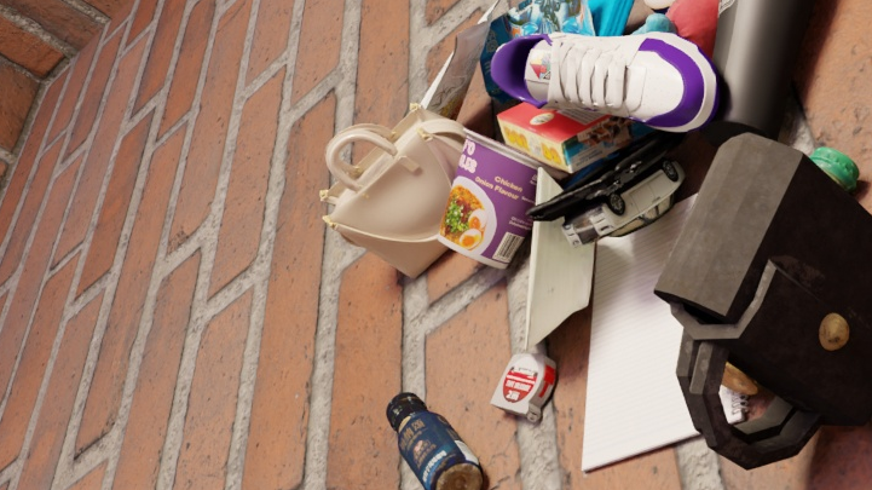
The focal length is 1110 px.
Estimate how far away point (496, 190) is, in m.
1.138
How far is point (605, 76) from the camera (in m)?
0.986
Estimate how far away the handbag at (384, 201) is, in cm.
127.2
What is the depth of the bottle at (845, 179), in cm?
89.5
